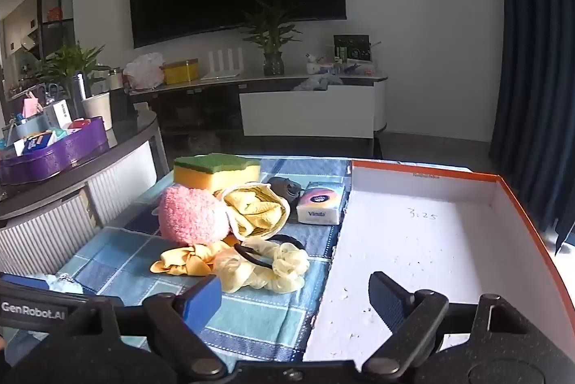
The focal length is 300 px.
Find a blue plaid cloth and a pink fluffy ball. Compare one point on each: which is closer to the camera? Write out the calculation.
Blue plaid cloth: pixel (262, 325), depth: about 24.6 cm
Pink fluffy ball: pixel (190, 215), depth: about 28.9 cm
Comparison: 24.6 < 28.9
Closer to the camera: blue plaid cloth
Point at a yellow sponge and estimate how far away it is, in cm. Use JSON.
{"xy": [212, 172], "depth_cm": 30.9}
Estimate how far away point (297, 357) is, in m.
0.215
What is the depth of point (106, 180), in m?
0.620
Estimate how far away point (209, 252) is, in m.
0.312
